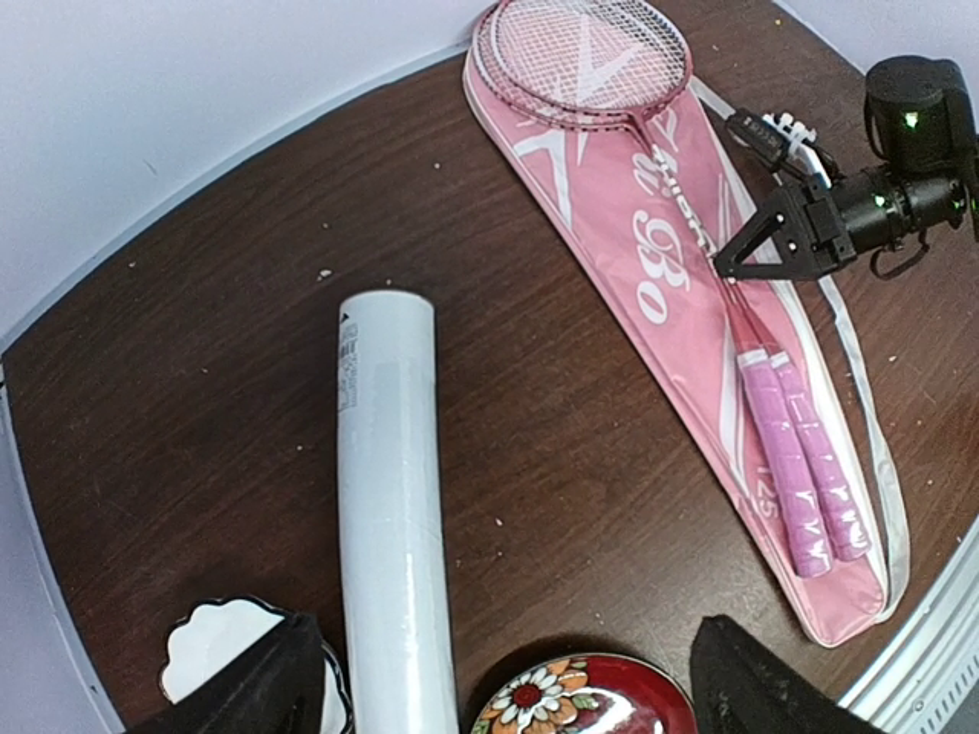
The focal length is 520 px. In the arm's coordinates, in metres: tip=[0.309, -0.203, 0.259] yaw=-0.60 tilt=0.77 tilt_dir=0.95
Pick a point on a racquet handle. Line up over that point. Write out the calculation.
Racquet handle: at (762, 389)
Spot straight below the gripper: (501, 585)
Gap right in the picture ~ 0.196 m
Gap up in the picture ~ 0.134 m
Picture right, in the arm's axes = (cos(yaw), sin(yaw)) = (cos(-0.60), sin(-0.60)) = (0.825, -0.565)
Picture up, in the arm's axes = (-sin(yaw), cos(yaw)) = (0.565, 0.825)
Move = gap right * picture right + gap up * picture up = 0.196 * (0.825, -0.565) + 0.134 * (0.565, 0.825) = (0.237, 0.000) m
New position = tip + move = (0.309, -0.203) + (0.237, 0.000) = (0.546, -0.203) m
Length of the move = sqrt(0.237**2 + 0.000**2) = 0.237 m
Already lined up (within 0.02 m)? 0.237 >= 0.02, so no
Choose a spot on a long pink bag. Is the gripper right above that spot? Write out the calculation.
Long pink bag: at (592, 182)
Spot straight below the gripper: (501, 585)
Gap right in the picture ~ 0.078 m
Gap up in the picture ~ 0.326 m
Picture right, in the arm's axes = (cos(yaw), sin(yaw)) = (cos(-0.60), sin(-0.60)) = (0.825, -0.565)
Picture up, in the arm's axes = (-sin(yaw), cos(yaw)) = (0.565, 0.825)
Move = gap right * picture right + gap up * picture up = 0.078 * (0.825, -0.565) + 0.326 * (0.565, 0.825) = (0.249, 0.225) m
New position = tip + move = (0.309, -0.203) + (0.249, 0.225) = (0.558, 0.022) m
Length of the move = sqrt(0.249**2 + 0.225**2) = 0.336 m
Lined up (within 0.02 m)? 0.336 >= 0.02, so no
